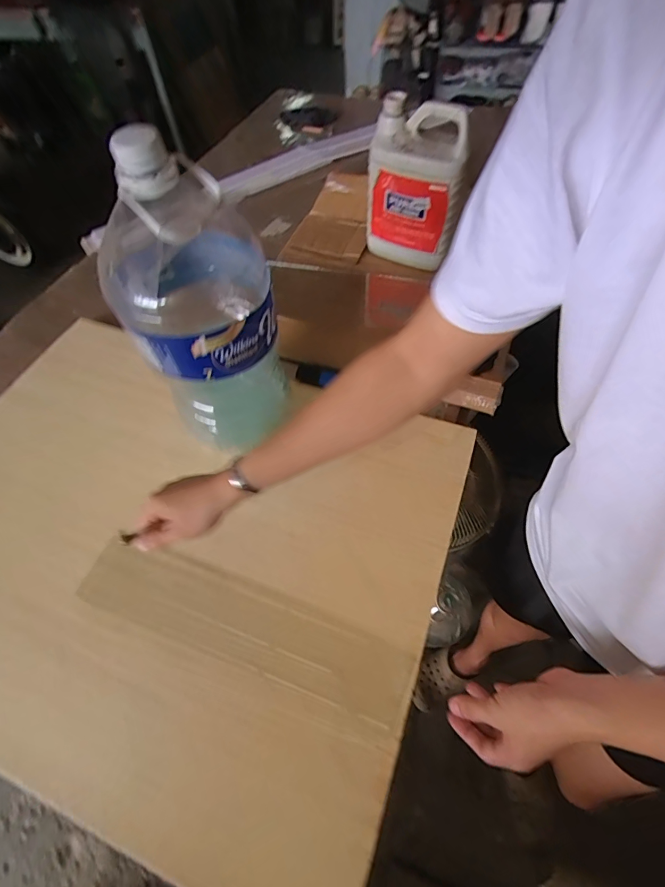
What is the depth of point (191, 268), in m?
0.411
